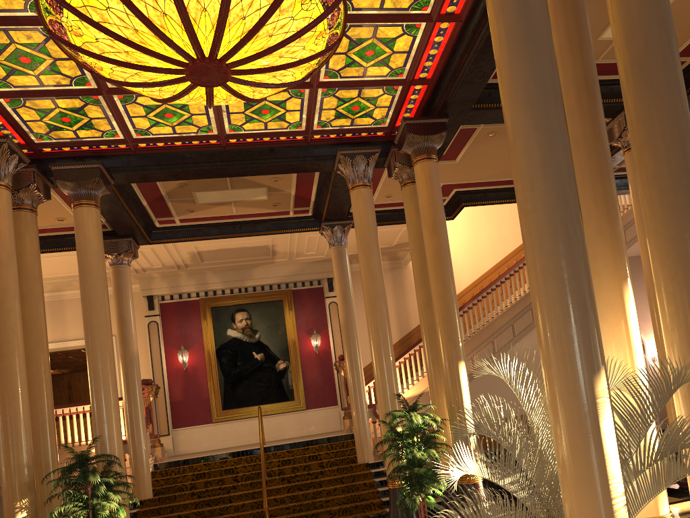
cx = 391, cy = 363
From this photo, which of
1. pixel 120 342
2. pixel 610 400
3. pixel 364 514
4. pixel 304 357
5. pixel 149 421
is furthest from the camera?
pixel 304 357

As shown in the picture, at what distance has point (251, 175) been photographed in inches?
365

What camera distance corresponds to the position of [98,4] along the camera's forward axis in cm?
517

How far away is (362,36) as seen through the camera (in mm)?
6683

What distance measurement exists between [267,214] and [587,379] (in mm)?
9965

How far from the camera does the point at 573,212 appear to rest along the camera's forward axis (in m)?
3.29

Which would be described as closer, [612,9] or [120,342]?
[612,9]

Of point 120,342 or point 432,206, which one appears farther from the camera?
point 120,342

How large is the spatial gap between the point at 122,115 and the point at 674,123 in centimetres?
684

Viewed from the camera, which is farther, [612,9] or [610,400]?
[612,9]

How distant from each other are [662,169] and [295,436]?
13.9 meters

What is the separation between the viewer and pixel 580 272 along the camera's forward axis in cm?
326

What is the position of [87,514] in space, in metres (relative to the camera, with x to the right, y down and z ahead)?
(-3.66, 1.83, 7.11)

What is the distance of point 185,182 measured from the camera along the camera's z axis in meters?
9.87

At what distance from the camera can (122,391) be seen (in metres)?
11.0

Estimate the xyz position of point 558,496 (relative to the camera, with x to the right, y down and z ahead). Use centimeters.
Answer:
(109, 86, 378)

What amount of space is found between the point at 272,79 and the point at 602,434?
5443 millimetres

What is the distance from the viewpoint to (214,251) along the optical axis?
1423cm

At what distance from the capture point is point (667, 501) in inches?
164

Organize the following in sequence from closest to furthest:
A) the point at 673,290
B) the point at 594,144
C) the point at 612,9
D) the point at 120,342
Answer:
the point at 673,290
the point at 612,9
the point at 594,144
the point at 120,342

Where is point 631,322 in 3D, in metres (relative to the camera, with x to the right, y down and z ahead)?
(1.72, -0.29, 4.21)

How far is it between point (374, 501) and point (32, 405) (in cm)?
559

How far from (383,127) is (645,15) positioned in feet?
19.1
